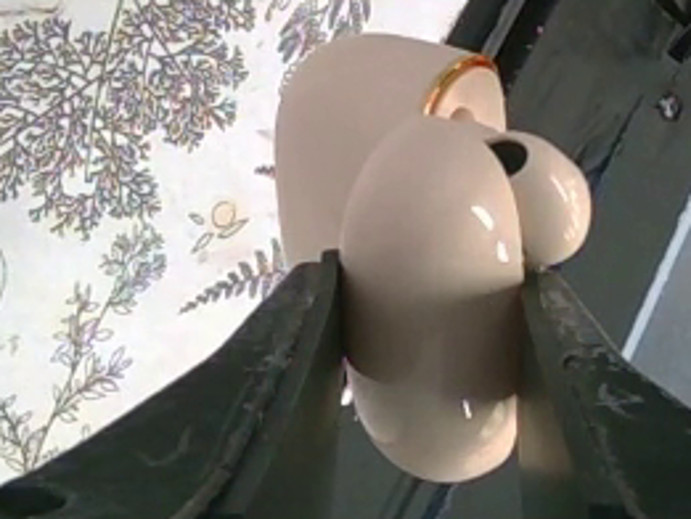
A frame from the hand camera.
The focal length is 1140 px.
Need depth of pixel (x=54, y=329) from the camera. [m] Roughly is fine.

0.29

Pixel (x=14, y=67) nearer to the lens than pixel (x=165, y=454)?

No

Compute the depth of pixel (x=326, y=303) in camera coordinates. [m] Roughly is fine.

0.13

